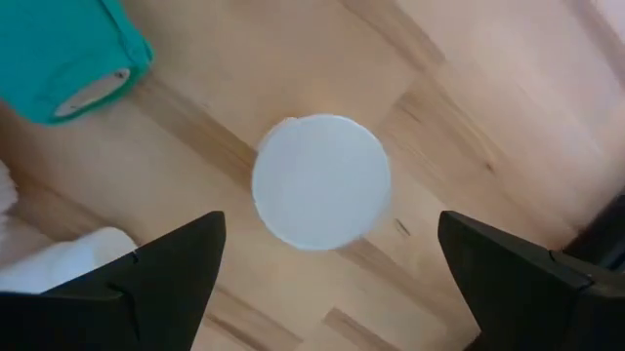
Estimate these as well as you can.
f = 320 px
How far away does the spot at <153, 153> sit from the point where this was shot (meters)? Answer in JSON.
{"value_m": 0.160}
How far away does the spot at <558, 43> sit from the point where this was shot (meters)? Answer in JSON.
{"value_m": 0.172}
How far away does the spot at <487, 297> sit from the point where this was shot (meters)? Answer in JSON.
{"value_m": 0.084}
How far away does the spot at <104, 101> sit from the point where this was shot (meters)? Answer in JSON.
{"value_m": 0.135}
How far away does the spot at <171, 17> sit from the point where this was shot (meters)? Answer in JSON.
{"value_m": 0.145}
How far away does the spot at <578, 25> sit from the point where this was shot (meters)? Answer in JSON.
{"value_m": 0.171}
